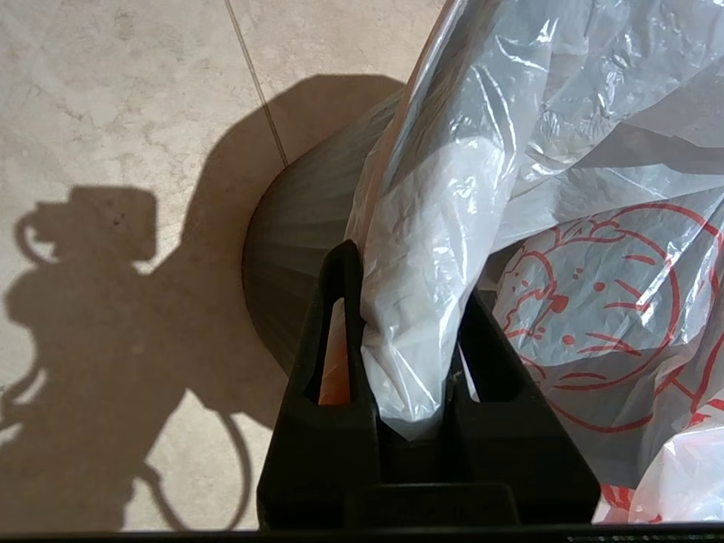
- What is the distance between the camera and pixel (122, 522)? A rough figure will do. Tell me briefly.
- It's roughly 339 millimeters from the lens.
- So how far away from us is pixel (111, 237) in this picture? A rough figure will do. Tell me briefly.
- The camera is 327 millimeters from pixel (111, 237).
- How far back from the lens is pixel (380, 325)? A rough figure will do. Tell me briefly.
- Roughly 90 millimeters from the viewpoint.
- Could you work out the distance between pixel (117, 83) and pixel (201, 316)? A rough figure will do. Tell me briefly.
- Roughly 168 millimeters in a straight line.
